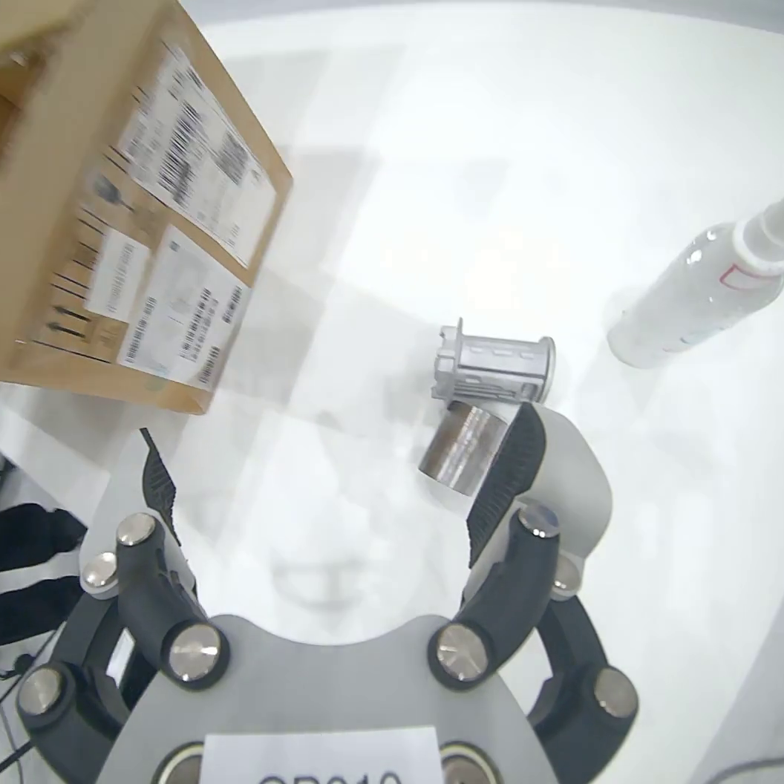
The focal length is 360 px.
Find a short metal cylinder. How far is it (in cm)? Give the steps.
Pixel: (456, 448)
Edge pixels: (445, 486), (481, 409)
Size in pixels = sqrt((481 - 445)^2 + (486 - 409)^2) = 85 px
Actual size ≈ 5.3 cm
Depth = focal length * actual size / size in pixels = 360 * 5.3 / 85 = 22.4 cm
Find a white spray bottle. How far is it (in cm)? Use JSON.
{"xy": [698, 301], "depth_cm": 14.1}
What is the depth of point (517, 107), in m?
0.271
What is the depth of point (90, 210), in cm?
19.1
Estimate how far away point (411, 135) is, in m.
0.298
